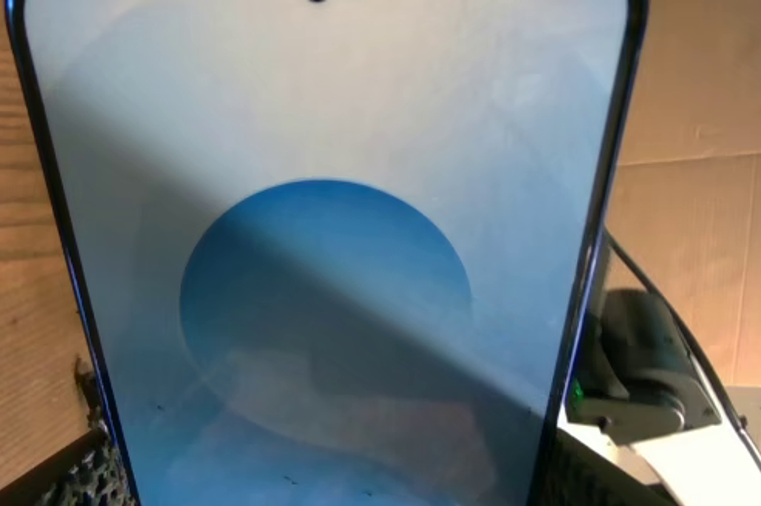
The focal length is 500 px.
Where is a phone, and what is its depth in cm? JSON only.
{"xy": [328, 161], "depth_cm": 6.4}
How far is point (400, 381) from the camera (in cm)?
7.6
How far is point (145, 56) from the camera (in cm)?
6.1
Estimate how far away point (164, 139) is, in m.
0.06
